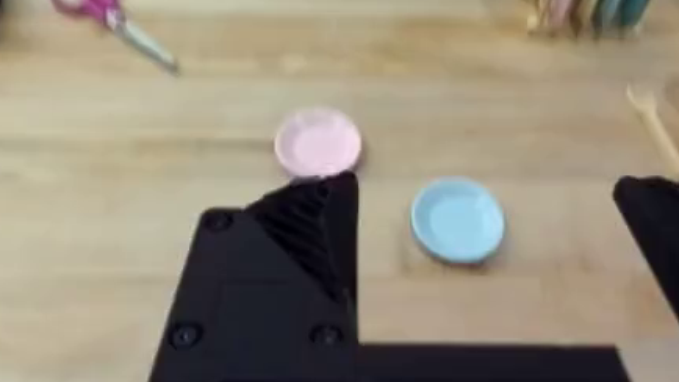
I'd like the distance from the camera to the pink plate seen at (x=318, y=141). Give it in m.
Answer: 0.529 m
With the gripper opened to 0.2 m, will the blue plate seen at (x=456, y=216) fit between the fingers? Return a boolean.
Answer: true
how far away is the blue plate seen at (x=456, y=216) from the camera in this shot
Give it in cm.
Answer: 49.2 cm
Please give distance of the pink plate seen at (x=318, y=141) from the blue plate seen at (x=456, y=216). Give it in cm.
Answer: 14.3 cm
